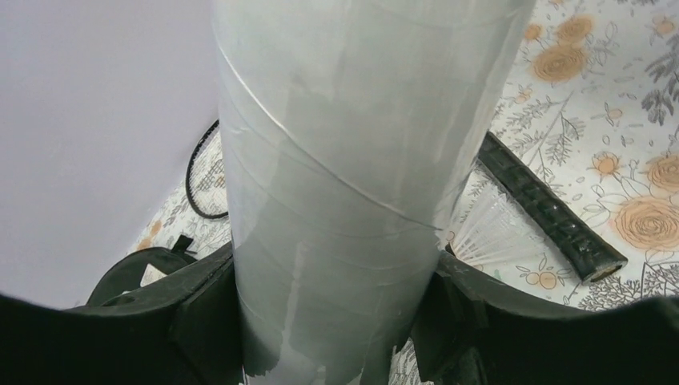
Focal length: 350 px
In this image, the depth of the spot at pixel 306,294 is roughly 8.6 cm.
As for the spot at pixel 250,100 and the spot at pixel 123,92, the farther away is the spot at pixel 123,92.
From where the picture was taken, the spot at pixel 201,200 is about 55.6 cm away.
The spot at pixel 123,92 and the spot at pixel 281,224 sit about 58.6 cm from each other.
